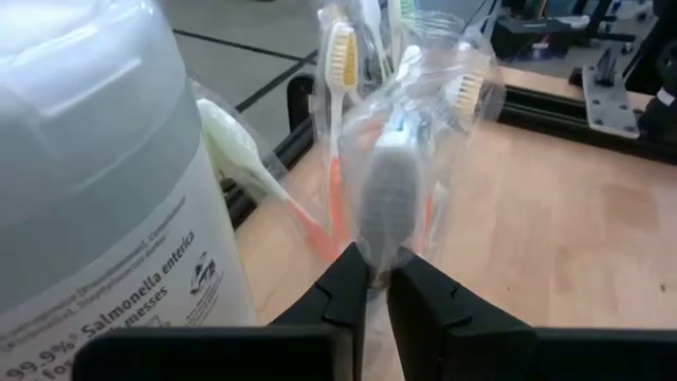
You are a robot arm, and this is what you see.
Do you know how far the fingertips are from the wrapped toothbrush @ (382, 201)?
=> 1.3 inches
